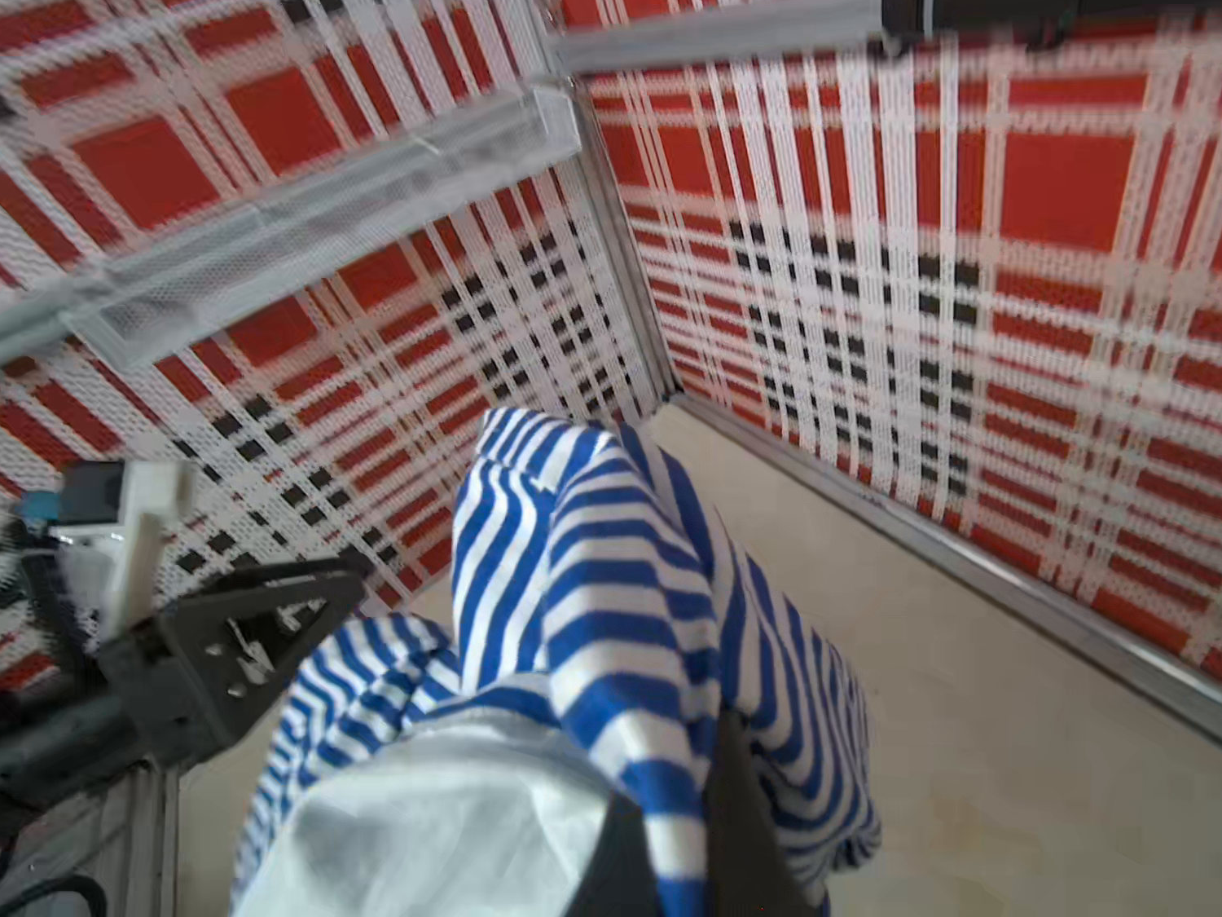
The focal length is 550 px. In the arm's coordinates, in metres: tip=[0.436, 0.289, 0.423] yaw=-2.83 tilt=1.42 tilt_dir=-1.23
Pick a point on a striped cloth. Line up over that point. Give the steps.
Striped cloth: at (626, 623)
Spot straight below the gripper: (676, 729)
Gap right in the picture ≈ -0.002 m
Gap up in the picture ≈ 0.003 m
Picture right, in the arm's axes = (cos(yaw), sin(yaw)) = (cos(-2.83), sin(-2.83)) = (-0.952, -0.307)
Picture up, in the arm's axes = (-sin(yaw), cos(yaw)) = (0.307, -0.952)
Move = gap right * picture right + gap up * picture up = -0.002 * (-0.952, -0.307) + 0.003 * (0.307, -0.952) = (0.003, -0.002) m
New position = tip + move = (0.436, 0.289) + (0.003, -0.002) = (0.439, 0.287) m
Length of the move = sqrt(0.003^2 + (-0.002)^2) = 0.004 m
Lined up already (within 0.02 m)? 0.004 < 0.02, so yes
